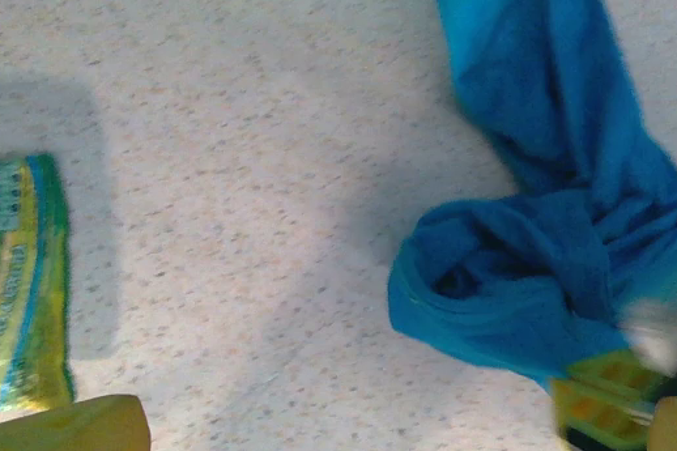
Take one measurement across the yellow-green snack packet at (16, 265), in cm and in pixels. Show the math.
True size ≈ 12.7 cm
Edge pixels: (13, 159), (22, 408)
Apparent size = sqrt((22 - 13)^2 + (408 - 159)^2) = 249 px
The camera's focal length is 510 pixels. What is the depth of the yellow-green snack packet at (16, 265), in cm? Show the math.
Distance = focal length * true size / apparent size = 510 * 12.7 / 249 = 26.0 cm
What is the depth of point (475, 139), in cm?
34.6
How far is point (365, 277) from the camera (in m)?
0.31
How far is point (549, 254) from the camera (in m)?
0.26
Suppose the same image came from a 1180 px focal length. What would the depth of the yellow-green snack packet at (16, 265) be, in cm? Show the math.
Distance = focal length * true size / apparent size = 1180 * 12.7 / 249 = 60.2 cm
